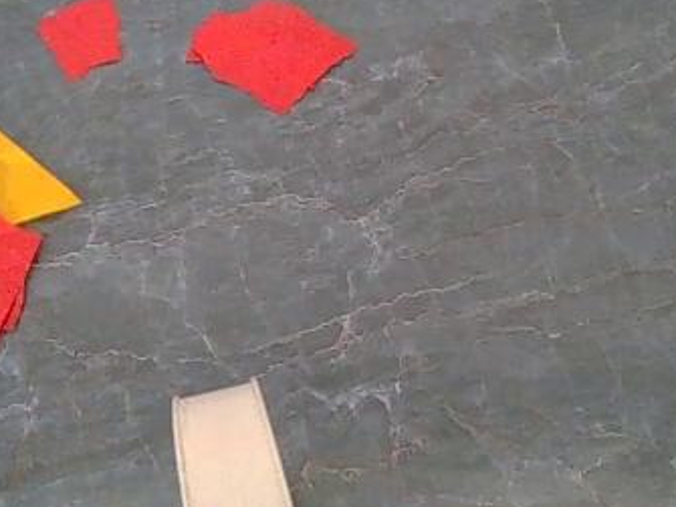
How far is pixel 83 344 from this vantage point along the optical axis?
0.995ft

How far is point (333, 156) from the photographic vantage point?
339mm

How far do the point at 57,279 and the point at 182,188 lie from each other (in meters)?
0.065

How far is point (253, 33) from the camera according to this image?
1.240 feet

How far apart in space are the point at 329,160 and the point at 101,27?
0.474 feet

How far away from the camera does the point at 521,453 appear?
0.273 metres

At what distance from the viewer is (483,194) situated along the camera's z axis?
1.064 ft

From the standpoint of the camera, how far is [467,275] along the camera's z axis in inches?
12.09

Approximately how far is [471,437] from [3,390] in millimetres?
177

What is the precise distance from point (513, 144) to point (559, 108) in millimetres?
28

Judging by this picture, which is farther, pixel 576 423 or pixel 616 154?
pixel 616 154

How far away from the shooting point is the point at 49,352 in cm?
30.3

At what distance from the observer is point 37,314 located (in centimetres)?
31.2

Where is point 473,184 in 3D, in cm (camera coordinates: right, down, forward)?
(5.5, -2.8, 32.7)

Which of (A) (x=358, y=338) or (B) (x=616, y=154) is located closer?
(A) (x=358, y=338)

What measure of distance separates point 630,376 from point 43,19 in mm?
321

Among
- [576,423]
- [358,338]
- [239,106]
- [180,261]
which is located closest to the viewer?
[576,423]

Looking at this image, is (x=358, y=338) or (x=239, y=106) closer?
(x=358, y=338)

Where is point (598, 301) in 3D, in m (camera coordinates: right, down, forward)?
(0.096, 0.018, 0.298)

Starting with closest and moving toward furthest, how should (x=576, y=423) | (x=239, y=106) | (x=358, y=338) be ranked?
1. (x=576, y=423)
2. (x=358, y=338)
3. (x=239, y=106)

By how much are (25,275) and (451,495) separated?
0.189 meters

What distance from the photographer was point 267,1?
38.8cm

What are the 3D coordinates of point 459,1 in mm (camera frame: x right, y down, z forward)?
(57, -119, 379)
